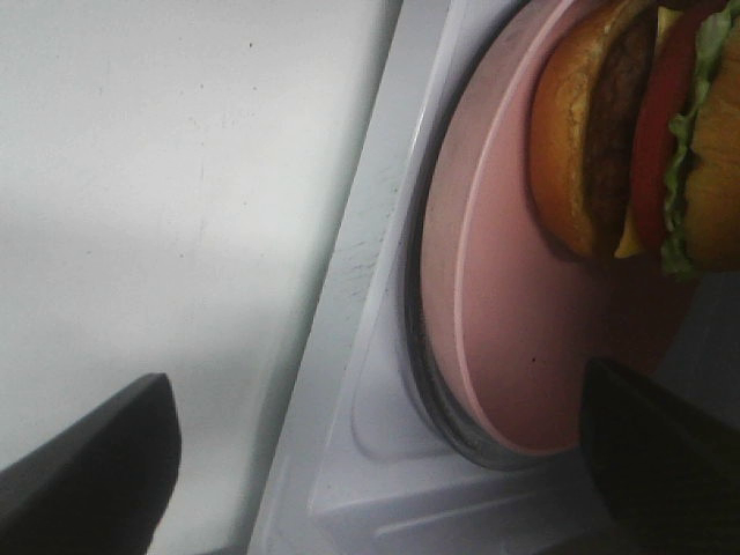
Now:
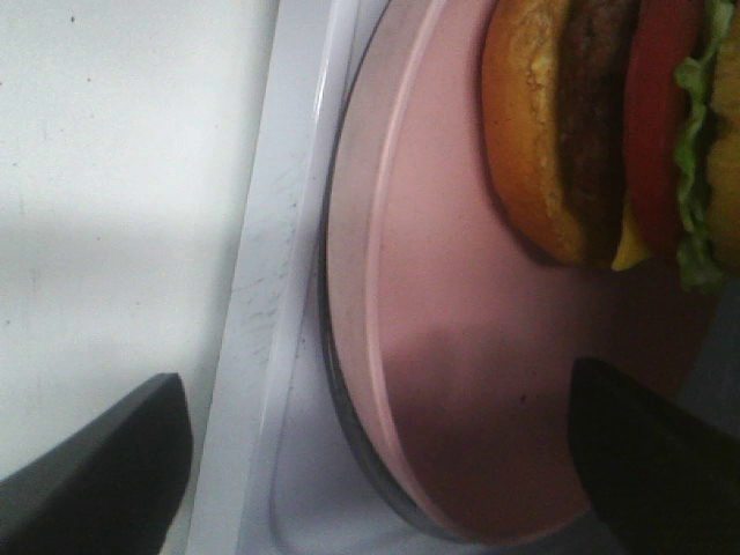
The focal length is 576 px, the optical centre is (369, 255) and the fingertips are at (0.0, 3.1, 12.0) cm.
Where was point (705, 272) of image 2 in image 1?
[679, 263]
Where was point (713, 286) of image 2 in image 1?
[684, 274]
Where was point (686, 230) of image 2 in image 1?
[668, 230]
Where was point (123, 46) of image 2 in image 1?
[279, 66]
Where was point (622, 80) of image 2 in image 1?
[633, 125]
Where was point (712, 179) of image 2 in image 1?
[688, 196]
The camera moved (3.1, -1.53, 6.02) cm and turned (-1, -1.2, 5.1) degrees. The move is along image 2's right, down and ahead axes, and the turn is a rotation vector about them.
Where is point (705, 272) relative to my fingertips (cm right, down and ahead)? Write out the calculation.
Same point in image 1: (679, 263)
Lens distortion: small
Without the rotation = (679, 263) rotated by (1, 1.2, -5.1) degrees = (694, 225)
Disparity in y = 225 - 272 = -47 px
Pixels from centre = 225 - 255 = -30 px
Depth = (focal length · move down - pixels from centre · move ahead) / disparity = (576 · (-1.53) - (-30) · 6.02) / (-47) = (-881.28 - (-180.6)) / (-47) = -700.68 / (-47) = 14.9 cm
Right of the camera = (x - centre x) · depth / focal length = (705 - 369) · 14.9 / 576 = 8.7 cm
Down from the camera = (y - centre y) · depth / focal length = (272 - 255) · 14.9 / 576 = 0.4 cm
Offset = (right, down, depth) - fingertips = (8.7, 0.4, 14.9) - (0.0, 3.1, 12.0) = (8.7, -2.7, 2.9) cm
Would closing now pinch that exact spot? no
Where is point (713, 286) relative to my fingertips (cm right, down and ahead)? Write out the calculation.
Same point in image 1: (684, 274)
Lens distortion: small
Without the rotation = (684, 274) rotated by (1, 1.2, -5.1) degrees = (700, 235)
Disparity in y = 235 - 286 = -51 px
Pixels from centre = 235 - 255 = -20 px
Depth = (focal length · move down - pixels from centre · move ahead) / disparity = (576 · (-1.53) - (-20) · 6.02) / (-51) = (-881.28 - (-120.4)) / (-51) = -760.88 / (-51) = 14.9 cm
Right of the camera = (x - centre x) · depth / focal length = (713 - 369) · 14.9 / 576 = 8.9 cm
Down from the camera = (y - centre y) · depth / focal length = (286 - 255) · 14.9 / 576 = 0.8 cm
Offset = (right, down, depth) - fingertips = (8.9, 0.8, 14.9) - (0.0, 3.1, 12.0) = (8.9, -2.3, 2.9) cm
Would closing now pinch that exact spot? no
